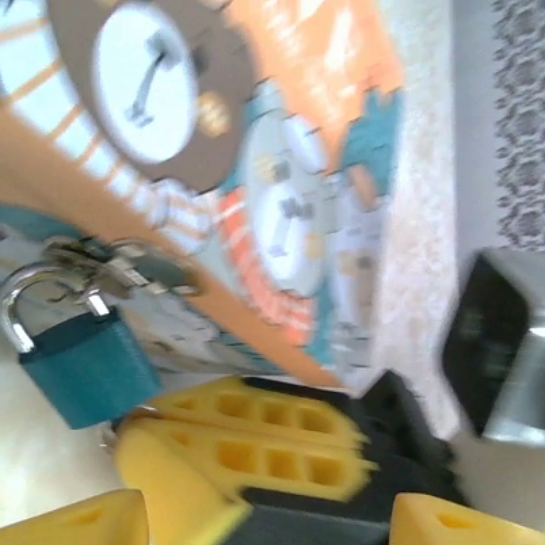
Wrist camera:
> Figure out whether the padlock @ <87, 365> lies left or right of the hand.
left
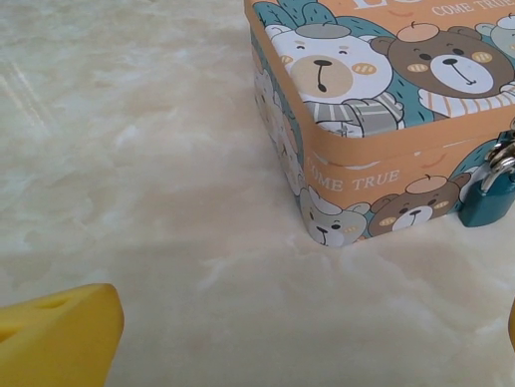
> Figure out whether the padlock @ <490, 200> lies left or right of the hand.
right
